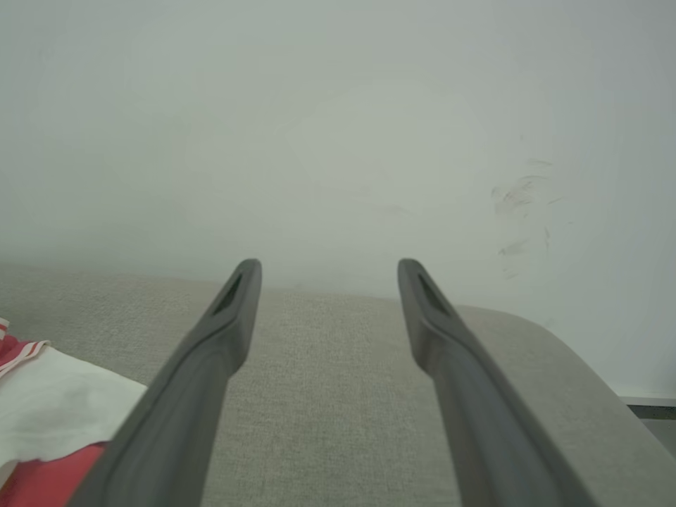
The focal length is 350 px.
[request] Please estimate how far the spot at pixel (x=360, y=71) lies from the pale wall at (x=327, y=141). In inches, please. Return JSON.
[reply] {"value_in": 4.2}
[request] What depth does the camera see the pale wall at (x=327, y=141) at? In inches, please. Return JSON.
[reply] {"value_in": 20.1}
[request] Depth comparison between the spot at pixel (x=672, y=193) and the spot at pixel (x=360, y=71): which is farther? Return JSON.
[reply] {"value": "spot at pixel (x=672, y=193)"}
[request] In this picture, how far from the camera is the spot at pixel (x=450, y=64)? In inches, please. Return JSON.
[reply] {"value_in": 18.9}
[request] Depth of the spot at pixel (x=384, y=213) from the viewer? In inches, please. Return JSON.
[reply] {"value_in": 21.9}
[request] What distance separates the spot at pixel (x=658, y=177) from the camera? In inches, please. Return JSON.
[reply] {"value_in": 21.7}
